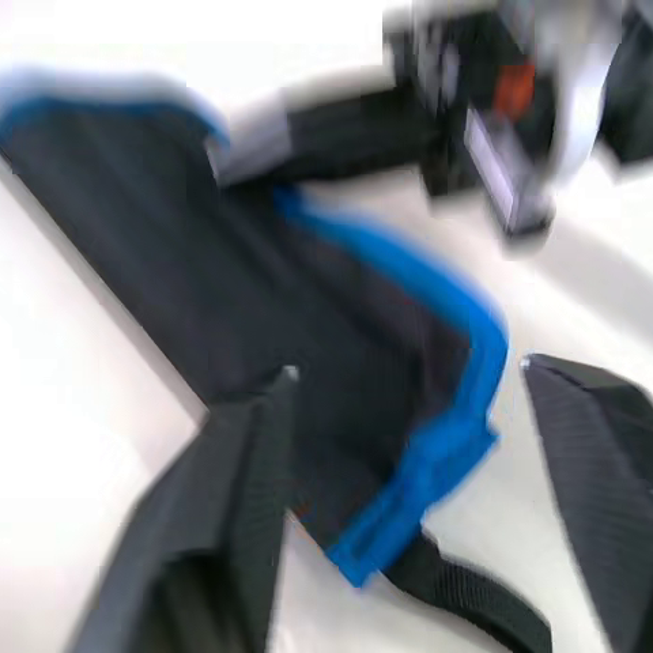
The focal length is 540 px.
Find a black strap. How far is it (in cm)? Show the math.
Location: (461, 591)
Opposite edges: (464, 618), (490, 577)
Apparent size = √((490 − 464)² + (618 − 577)²) = 49 px
True size ≈ 1.3 cm
Depth = focal length × true size ÷ apparent size = 540 × 1.3 ÷ 49 = 14.3 cm
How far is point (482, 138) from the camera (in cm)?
15.0
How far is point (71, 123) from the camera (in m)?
0.168
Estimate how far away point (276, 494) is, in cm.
7.8
